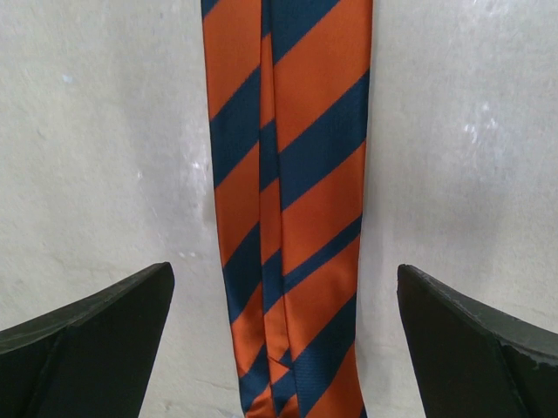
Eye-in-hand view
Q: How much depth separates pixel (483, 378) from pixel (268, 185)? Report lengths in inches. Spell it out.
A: Three inches.
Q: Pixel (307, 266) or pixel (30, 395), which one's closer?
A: Pixel (30, 395).
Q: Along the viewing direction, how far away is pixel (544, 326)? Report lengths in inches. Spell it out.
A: Seven inches.
